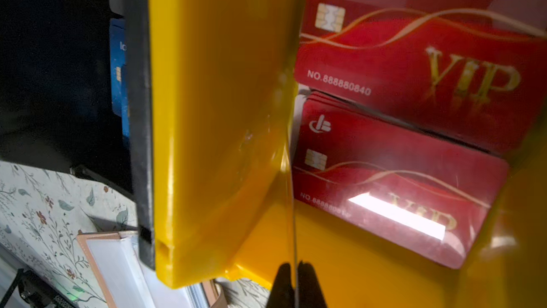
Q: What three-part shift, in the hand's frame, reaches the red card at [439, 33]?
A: Right 4.9 cm / up 6.9 cm / forward 3.5 cm.
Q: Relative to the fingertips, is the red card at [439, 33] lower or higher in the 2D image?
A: Higher.
